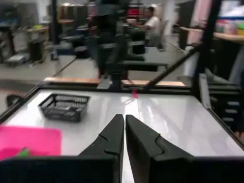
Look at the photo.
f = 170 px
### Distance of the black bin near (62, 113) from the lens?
Approximately 0.522 m.

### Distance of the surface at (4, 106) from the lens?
Approximately 2.185 m.

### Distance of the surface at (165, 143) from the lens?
Approximately 0.069 m.

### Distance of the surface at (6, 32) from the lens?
Approximately 3.685 m.

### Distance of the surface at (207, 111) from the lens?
Approximately 0.650 m.

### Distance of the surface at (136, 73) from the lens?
Approximately 1.071 m.

